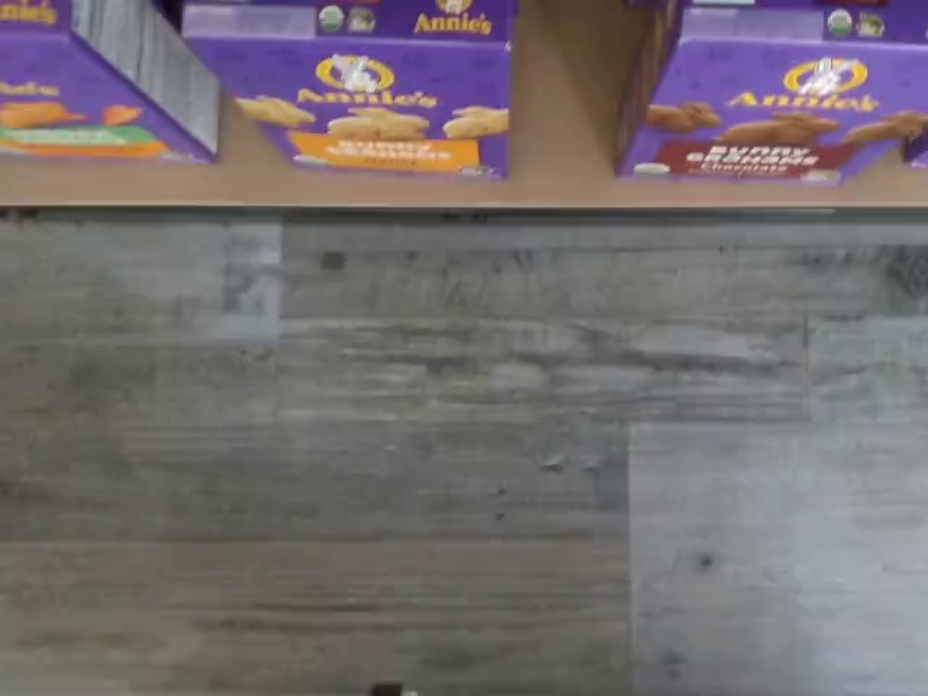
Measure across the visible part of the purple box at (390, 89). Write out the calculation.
Physical size ≈ 13.3 cm
Opposite edges: (229, 89), (509, 89)
Size in the image = 509 - 229 = 280 px
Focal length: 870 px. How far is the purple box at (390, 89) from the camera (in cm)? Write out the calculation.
Distance = focal length · physical size / size in the image = 870 · 13.3 / 280 = 41.3 cm
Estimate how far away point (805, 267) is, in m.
0.617
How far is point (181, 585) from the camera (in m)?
0.611
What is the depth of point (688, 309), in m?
0.617
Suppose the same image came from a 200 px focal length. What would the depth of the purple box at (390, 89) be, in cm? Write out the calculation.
Distance = focal length · physical size / size in the image = 200 · 13.3 / 280 = 9.5 cm
